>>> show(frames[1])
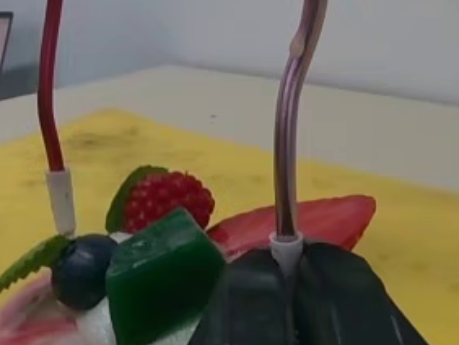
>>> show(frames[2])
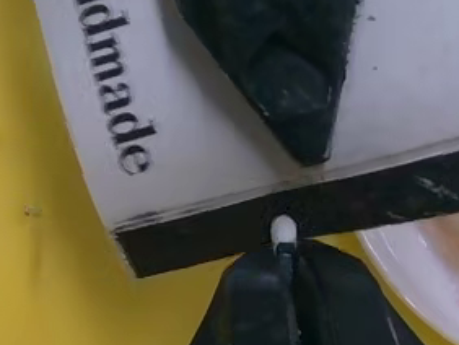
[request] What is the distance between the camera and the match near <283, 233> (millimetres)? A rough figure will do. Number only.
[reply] 104
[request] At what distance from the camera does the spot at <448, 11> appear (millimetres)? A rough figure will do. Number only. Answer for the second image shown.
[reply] 96
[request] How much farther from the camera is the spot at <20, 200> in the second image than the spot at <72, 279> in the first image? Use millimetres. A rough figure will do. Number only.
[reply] 32
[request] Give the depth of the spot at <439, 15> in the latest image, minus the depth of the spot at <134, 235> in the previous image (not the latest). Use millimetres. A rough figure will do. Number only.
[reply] -28
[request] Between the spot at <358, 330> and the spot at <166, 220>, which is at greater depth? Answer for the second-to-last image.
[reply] spot at <166, 220>
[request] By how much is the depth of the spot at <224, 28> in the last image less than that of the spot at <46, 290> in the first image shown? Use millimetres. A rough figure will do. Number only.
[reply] 41
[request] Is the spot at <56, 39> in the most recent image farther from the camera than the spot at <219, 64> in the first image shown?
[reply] Nope
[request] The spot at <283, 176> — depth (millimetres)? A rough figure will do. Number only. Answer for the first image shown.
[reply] 104
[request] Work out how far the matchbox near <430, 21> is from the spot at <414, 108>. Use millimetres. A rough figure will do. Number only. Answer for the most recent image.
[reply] 13
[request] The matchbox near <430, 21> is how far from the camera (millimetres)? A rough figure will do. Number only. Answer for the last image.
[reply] 96
